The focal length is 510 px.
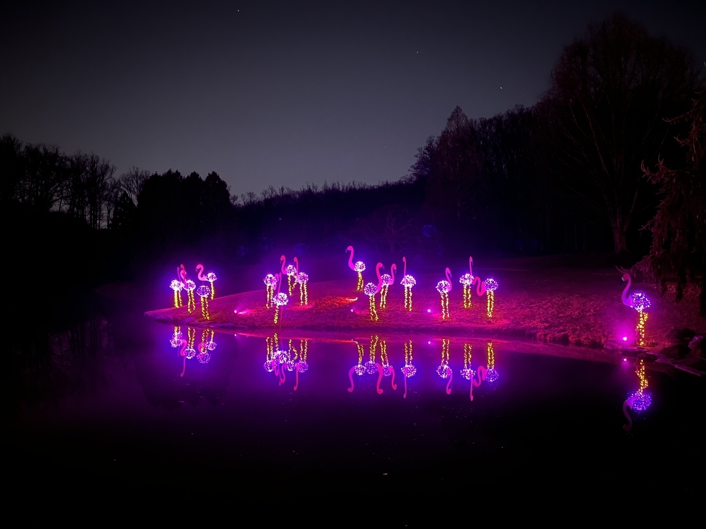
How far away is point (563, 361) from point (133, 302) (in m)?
21.6

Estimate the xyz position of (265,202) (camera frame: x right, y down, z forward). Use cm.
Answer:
(-737, -523, 4322)

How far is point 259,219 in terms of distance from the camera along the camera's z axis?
39344 mm

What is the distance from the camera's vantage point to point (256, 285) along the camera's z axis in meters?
25.5

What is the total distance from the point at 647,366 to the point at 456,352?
12.3 feet

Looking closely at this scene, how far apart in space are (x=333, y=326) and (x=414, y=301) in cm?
320

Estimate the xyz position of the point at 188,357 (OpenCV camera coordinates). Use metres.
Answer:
(-3.71, 2.10, 11.58)

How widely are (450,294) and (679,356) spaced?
25.6 ft

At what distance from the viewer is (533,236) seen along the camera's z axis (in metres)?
31.3

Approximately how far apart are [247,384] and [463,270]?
13898mm

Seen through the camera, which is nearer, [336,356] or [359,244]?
[336,356]

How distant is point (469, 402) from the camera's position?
25.2 ft

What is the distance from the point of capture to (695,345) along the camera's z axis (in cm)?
1003

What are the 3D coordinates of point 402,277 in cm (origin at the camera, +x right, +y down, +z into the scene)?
(202, 52, 2097)

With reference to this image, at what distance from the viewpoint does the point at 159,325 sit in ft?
56.6

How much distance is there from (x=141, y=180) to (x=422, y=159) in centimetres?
2577

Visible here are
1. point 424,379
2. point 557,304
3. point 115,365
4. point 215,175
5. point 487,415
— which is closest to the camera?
point 487,415

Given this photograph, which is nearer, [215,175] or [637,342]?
[637,342]

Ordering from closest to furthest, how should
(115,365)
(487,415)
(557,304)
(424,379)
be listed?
(487,415) < (424,379) < (115,365) < (557,304)

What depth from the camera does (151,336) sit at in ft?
48.6

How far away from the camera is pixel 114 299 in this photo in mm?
27625

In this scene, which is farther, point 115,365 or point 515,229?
point 515,229

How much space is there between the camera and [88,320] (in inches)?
734
